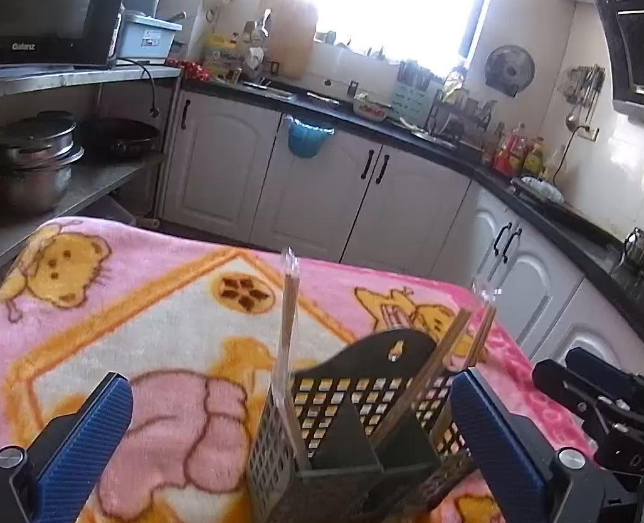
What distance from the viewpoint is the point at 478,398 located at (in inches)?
3.81

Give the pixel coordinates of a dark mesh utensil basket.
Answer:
[287,476]

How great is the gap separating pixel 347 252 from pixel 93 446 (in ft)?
5.32

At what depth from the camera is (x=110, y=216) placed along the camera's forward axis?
1119 millimetres

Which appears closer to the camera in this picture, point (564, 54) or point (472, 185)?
point (472, 185)

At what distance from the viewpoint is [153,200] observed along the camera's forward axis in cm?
151.0

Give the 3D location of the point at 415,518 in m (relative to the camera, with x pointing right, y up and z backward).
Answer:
(0.091, -0.232, -0.290)

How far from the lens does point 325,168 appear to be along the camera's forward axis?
1.51m

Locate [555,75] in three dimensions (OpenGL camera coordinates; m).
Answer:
(1.377, 1.073, -1.749)

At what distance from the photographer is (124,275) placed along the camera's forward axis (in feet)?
1.51

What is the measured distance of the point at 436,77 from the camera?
6.061 feet

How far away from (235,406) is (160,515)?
13.8 cm

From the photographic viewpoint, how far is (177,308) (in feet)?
1.46

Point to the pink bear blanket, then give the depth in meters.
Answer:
(137, 326), 0.394 meters

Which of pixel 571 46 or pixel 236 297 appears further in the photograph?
pixel 571 46

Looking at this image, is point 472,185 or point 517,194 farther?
point 472,185

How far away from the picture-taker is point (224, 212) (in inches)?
63.01

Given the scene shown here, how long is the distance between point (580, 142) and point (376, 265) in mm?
1233

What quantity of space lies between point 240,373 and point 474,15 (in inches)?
88.41
